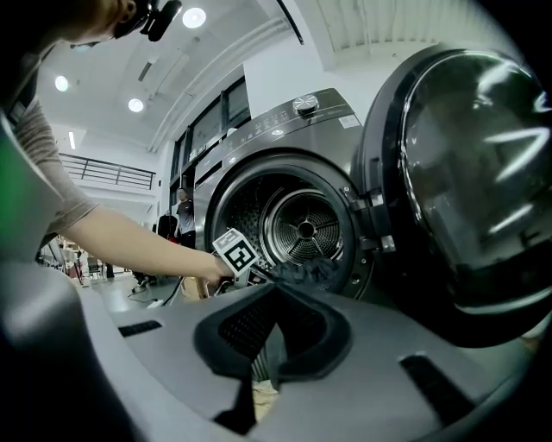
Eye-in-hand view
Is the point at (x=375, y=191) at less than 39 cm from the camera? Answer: yes
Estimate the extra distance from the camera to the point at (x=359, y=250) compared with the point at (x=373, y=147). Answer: 6.9 cm
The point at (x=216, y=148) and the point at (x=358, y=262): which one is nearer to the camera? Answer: the point at (x=358, y=262)
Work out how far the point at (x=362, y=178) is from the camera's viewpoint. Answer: 17.6 cm
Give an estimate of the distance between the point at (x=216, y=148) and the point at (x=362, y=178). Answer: 46.1 cm
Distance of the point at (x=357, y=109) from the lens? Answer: 22.3 cm
